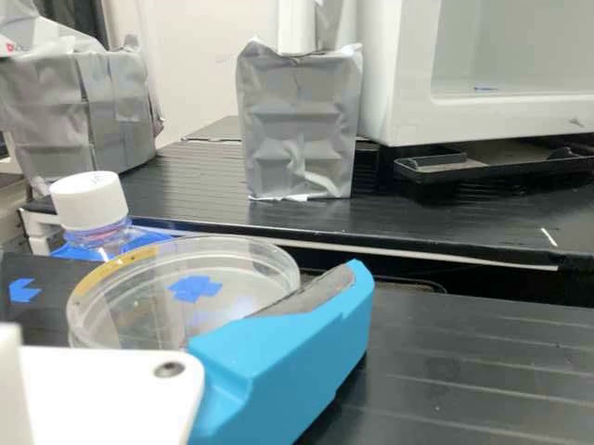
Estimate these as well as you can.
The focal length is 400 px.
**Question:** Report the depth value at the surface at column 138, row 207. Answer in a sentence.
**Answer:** The surface at column 138, row 207 sits about 13.4 inches away.

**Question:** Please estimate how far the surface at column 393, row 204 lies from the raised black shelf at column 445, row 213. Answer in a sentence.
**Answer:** The distance is about 1.6 inches.

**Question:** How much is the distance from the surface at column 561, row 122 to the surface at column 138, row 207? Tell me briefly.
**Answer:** Estimated: 15.6 inches.

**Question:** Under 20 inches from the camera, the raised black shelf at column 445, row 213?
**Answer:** Yes.

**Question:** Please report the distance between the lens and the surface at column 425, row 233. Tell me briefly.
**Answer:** Looks like 11.0 inches.

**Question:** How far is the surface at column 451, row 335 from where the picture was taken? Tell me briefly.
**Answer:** Looks like 6.7 inches.

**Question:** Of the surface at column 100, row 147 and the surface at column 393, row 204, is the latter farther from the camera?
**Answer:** No.

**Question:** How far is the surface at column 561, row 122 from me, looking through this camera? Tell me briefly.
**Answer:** Estimated at 15.4 inches.

